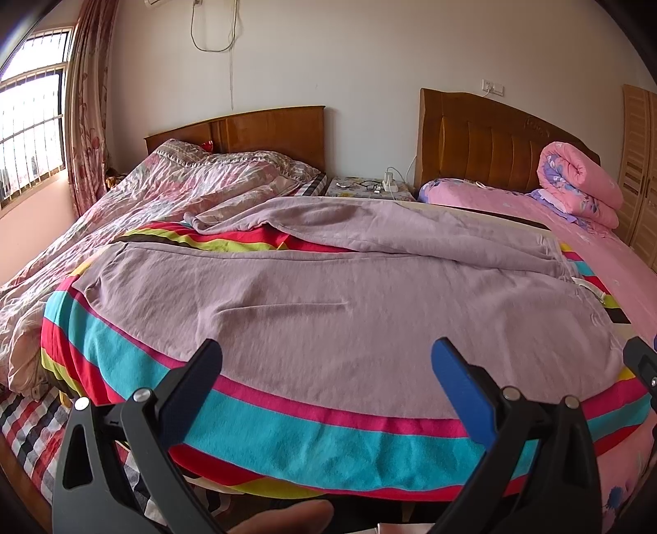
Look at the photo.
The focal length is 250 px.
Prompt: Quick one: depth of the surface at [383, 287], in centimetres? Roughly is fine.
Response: 32 centimetres.

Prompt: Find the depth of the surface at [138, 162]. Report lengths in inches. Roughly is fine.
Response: 67 inches.

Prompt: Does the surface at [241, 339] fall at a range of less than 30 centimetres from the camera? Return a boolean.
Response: True

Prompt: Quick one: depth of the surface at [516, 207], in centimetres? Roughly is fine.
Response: 103 centimetres.

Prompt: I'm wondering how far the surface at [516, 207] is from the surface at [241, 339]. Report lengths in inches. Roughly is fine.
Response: 55 inches.

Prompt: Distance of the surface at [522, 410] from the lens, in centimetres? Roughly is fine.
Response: 5 centimetres.

